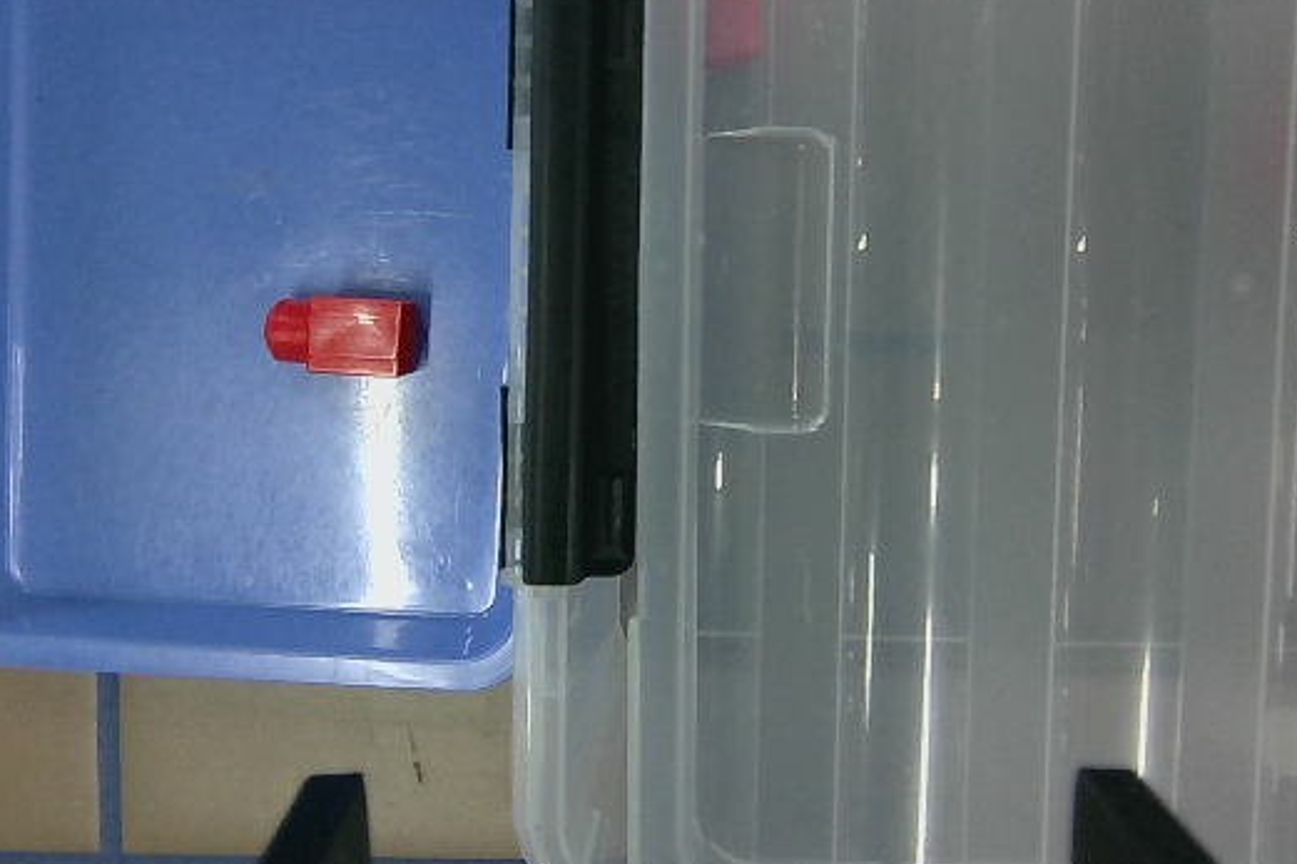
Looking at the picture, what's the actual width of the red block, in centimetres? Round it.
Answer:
Best guess: 3 centimeters.
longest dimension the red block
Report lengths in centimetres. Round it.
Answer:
Around 6 centimeters long.
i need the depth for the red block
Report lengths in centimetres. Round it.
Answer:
I'd say 47 centimeters.
